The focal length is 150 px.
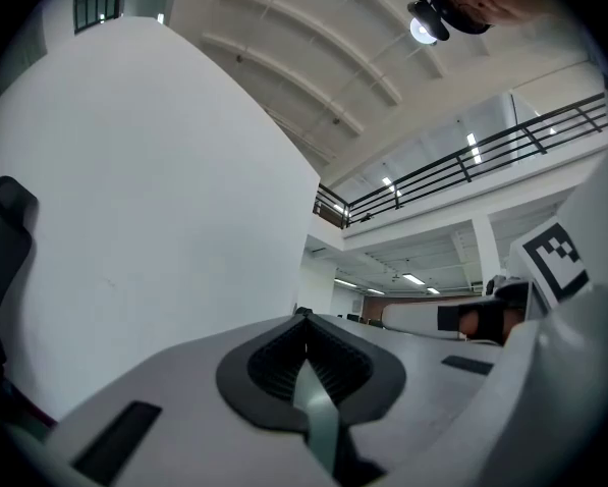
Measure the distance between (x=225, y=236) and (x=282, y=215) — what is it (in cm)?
32.1

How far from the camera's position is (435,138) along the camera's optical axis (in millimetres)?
3219

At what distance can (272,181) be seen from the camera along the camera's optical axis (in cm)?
82.1

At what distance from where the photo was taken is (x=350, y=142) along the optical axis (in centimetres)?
436.3

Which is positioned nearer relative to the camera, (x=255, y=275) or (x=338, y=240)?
(x=255, y=275)

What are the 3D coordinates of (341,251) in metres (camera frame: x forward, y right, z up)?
(3.059, 0.763, -0.156)

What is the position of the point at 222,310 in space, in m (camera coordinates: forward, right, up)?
(0.566, -0.335, -0.277)

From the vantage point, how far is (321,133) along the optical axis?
14.217 ft

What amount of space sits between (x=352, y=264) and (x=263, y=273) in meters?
4.094

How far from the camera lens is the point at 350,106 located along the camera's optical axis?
3.395 meters

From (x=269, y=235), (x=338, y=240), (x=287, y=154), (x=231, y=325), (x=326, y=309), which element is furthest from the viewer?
(x=326, y=309)

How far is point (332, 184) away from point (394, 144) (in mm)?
2138

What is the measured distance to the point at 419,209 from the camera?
1841 millimetres

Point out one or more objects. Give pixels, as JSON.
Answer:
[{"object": "broom", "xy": [316, 407]}, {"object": "wall", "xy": [155, 204]}, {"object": "balcony railing", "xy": [471, 163]}]

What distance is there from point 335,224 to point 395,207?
135.3cm

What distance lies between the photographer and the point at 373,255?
350.6cm

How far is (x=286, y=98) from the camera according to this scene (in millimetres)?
3408

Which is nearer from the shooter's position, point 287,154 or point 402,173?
point 287,154
